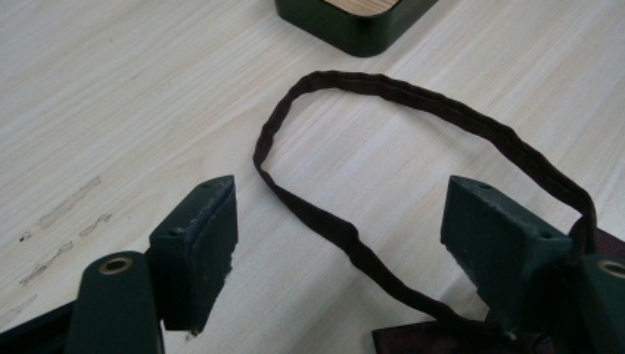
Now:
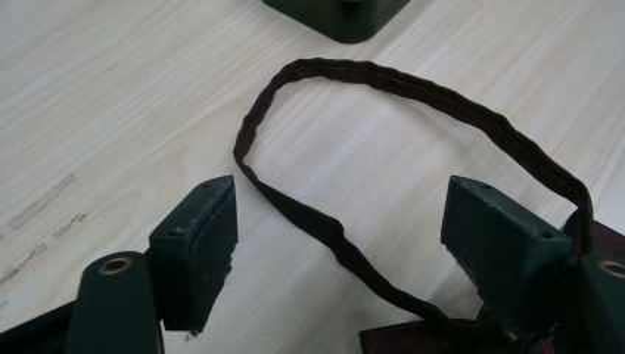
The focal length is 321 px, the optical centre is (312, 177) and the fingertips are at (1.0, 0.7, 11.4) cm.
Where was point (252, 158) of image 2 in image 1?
[269, 164]
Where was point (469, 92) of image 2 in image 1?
[477, 104]
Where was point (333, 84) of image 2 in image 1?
[347, 96]
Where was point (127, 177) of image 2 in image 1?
[150, 180]
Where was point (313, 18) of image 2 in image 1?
[327, 32]
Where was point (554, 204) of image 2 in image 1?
[560, 212]
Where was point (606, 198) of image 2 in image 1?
[610, 208]
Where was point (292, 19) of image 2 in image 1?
[308, 34]
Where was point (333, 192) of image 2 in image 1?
[347, 198]
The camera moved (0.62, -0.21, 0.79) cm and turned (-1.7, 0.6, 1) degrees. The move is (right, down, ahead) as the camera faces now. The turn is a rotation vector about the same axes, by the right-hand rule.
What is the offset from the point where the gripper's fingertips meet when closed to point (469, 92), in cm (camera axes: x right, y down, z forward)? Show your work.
Same point in image 1: (477, 104)
Lens distortion: small
With the camera's turn undone = (477, 104) rotated by (1.7, -0.6, -1) degrees = (473, 91)
Shift in x = 473 - 469 = 4 px, too small to triangulate
Depth ~ 17.5 cm
Right of the camera = (x - centre x) * depth / focal length = (469 - 312) * 17.5 / 321 = 8.6 cm
Down from the camera = (y - centre y) * depth / focal length = (92 - 177) * 17.5 / 321 = -4.6 cm
Offset = (right, down, depth) - fingertips = (8.6, -4.6, 17.5) - (1.0, 0.7, 11.4) = (7.6, -5.3, 6.1) cm
If I closed now, would that point be between the fingertips? no
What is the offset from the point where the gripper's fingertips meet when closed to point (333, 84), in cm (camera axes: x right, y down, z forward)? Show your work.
Same point in image 1: (347, 96)
Lens distortion: small
With the camera's turn undone = (347, 96) rotated by (1.7, -0.6, -1) degrees = (342, 85)
Shift in x = 342 - 333 = 9 px, too small to triangulate
Depth ~ 18.6 cm
Right of the camera = (x - centre x) * depth / focal length = (333 - 312) * 18.6 / 321 = 1.2 cm
Down from the camera = (y - centre y) * depth / focal length = (84 - 177) * 18.6 / 321 = -5.4 cm
Offset = (right, down, depth) - fingertips = (1.2, -5.4, 18.6) - (1.0, 0.7, 11.4) = (0.2, -6.1, 7.2) cm
If I closed now, would that point be between the fingertips? no
